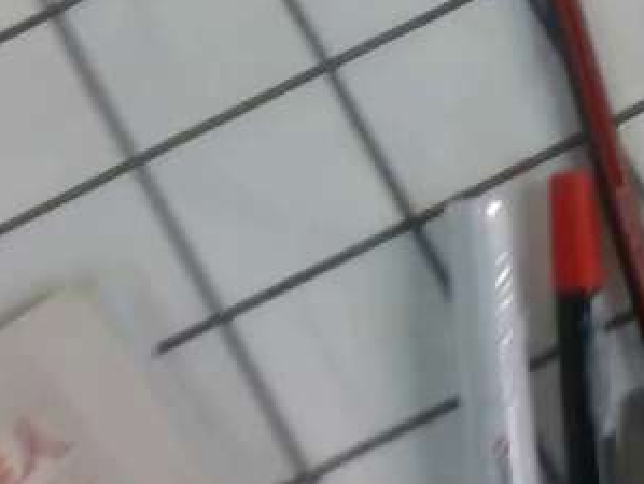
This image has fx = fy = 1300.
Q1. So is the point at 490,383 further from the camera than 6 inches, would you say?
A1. Yes

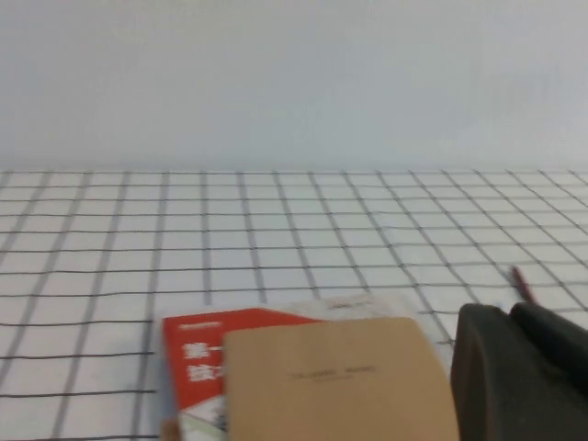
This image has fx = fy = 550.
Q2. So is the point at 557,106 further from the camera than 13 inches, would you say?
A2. Yes

